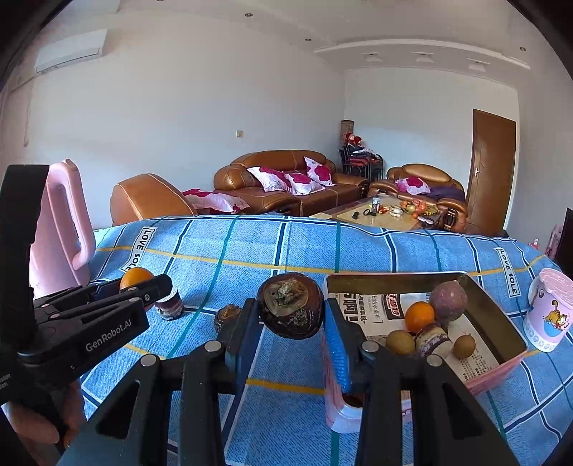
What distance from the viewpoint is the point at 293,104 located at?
112.80 inches

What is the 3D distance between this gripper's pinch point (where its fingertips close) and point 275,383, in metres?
0.083

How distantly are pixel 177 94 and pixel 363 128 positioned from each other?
3412 millimetres

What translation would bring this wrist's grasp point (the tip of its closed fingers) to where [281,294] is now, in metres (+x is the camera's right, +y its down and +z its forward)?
(-0.005, -0.011, -0.015)

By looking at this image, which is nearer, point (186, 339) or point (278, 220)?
point (186, 339)

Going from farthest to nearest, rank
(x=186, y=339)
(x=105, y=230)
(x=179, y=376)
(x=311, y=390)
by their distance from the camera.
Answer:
(x=105, y=230) > (x=186, y=339) > (x=311, y=390) > (x=179, y=376)

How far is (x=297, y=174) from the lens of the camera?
2.538m

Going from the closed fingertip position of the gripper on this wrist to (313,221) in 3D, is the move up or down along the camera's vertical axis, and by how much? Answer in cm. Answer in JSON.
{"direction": "up", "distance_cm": 7.4}

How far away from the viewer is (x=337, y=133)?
3.811 meters

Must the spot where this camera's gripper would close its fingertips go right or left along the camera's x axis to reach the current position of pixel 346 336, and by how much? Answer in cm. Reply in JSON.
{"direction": "right", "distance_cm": 2.2}

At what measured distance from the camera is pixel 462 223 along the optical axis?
2294 millimetres

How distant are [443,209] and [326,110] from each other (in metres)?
2.626

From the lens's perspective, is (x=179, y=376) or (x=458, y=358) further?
(x=458, y=358)

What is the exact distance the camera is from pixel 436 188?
2695mm

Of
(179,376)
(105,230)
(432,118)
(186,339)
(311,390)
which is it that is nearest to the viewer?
(179,376)

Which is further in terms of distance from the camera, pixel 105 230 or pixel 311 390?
pixel 105 230

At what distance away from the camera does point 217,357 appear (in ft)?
0.230

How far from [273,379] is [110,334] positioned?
5.25 inches

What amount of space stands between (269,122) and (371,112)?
2234 millimetres

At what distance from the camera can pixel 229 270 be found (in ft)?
0.935

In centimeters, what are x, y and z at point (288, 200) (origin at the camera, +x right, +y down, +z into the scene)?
(-0.3, -43.3, 203.2)

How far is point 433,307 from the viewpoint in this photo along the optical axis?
0.199m

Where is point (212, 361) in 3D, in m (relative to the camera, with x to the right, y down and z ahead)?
(-0.027, 0.041, 0.068)

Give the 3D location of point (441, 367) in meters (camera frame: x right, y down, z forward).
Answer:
(0.055, 0.043, 0.056)

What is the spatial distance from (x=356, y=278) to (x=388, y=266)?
0.213 feet

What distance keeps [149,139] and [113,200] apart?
0.893 meters

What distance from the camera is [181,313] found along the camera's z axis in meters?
0.230
